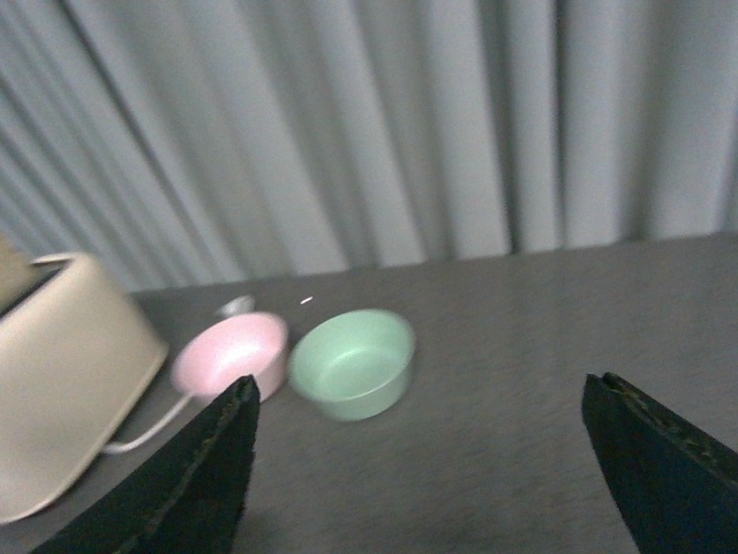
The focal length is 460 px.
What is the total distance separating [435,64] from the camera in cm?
46.3

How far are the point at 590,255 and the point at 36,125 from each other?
69.5 cm

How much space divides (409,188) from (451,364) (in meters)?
0.232

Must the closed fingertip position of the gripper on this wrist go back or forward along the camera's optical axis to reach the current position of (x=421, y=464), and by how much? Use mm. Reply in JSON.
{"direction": "forward", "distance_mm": 271}

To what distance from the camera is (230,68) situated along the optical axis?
48.7cm

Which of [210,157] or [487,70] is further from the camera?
[210,157]

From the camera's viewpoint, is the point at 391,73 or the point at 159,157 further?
the point at 159,157

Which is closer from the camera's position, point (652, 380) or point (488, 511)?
point (488, 511)

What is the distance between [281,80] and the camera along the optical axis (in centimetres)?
50.3

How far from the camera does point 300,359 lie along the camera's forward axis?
1.473 feet

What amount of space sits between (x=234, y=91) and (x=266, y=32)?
71 millimetres

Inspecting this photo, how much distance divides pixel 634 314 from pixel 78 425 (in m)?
0.545

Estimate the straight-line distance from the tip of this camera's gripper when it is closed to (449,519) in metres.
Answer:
0.280

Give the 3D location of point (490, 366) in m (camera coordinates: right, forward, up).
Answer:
(0.115, 0.439, -0.081)

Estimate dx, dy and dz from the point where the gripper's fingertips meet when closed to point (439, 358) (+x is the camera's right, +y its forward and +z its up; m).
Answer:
(0.062, 0.362, -0.054)

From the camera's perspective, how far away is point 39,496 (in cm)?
39.7

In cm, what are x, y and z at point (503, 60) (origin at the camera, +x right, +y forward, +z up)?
(13.6, 46.7, 22.7)

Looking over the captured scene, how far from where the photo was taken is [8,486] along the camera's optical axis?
38.1 cm

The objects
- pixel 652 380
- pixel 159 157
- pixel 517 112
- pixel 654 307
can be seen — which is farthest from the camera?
pixel 159 157

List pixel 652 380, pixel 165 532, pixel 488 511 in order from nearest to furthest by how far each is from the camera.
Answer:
pixel 165 532, pixel 488 511, pixel 652 380

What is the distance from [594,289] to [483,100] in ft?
0.765

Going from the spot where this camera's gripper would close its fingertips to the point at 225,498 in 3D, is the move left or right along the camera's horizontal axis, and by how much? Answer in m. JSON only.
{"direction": "left", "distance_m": 0.034}

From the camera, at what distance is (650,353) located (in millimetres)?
409

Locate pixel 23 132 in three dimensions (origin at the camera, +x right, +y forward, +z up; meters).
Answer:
(-0.438, 0.574, 0.189)

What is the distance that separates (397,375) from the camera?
1.307 feet

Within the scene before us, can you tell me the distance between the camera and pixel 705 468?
0.222 feet

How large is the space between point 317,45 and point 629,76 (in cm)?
31.7
